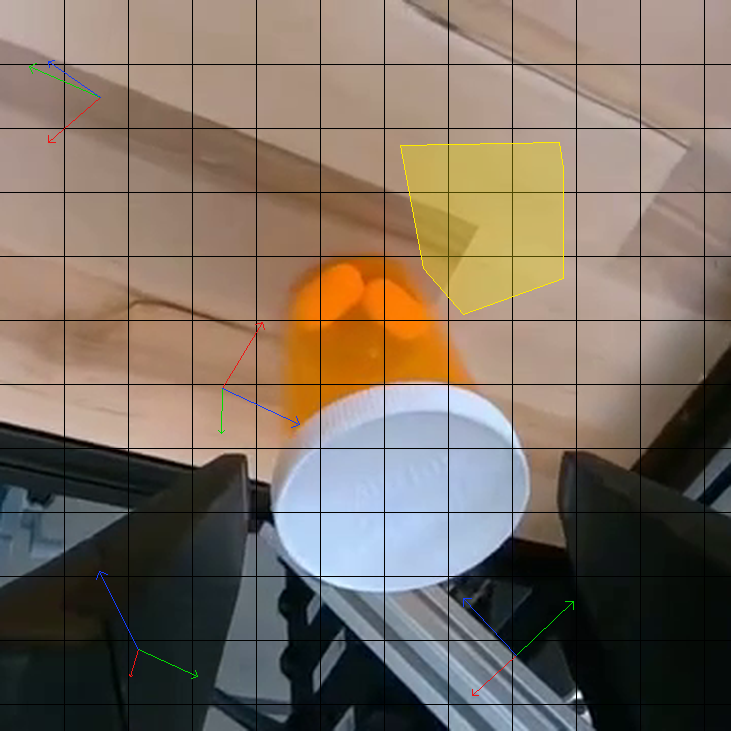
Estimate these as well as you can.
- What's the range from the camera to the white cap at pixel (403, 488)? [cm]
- 11.4 centimeters
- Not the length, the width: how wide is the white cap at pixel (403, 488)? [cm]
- 4.5 centimeters
